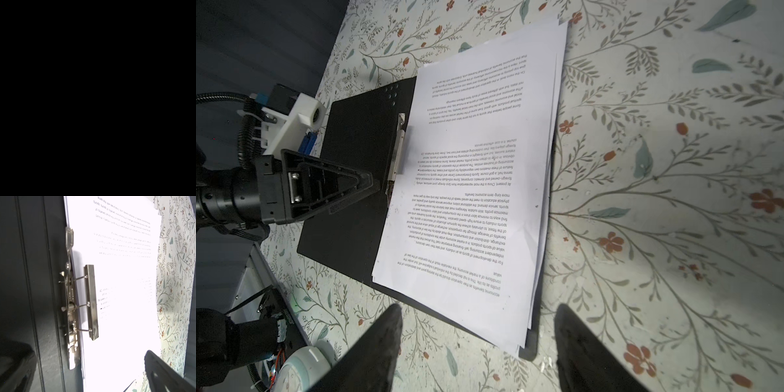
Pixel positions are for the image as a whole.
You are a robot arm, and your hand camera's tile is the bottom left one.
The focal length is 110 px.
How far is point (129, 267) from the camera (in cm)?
18.0
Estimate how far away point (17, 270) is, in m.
0.085
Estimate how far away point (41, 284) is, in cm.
9.7
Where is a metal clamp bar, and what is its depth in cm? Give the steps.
Position in the image: (91, 301)
Edge pixels: (88, 264), (94, 340)
Size in the image = √((94 − 88)² + (340 − 264)²) = 76 px
True size ≈ 6.8 cm
Distance from the camera = focal length × true size / size in the image = 110 × 6.8 / 76 = 9.8 cm
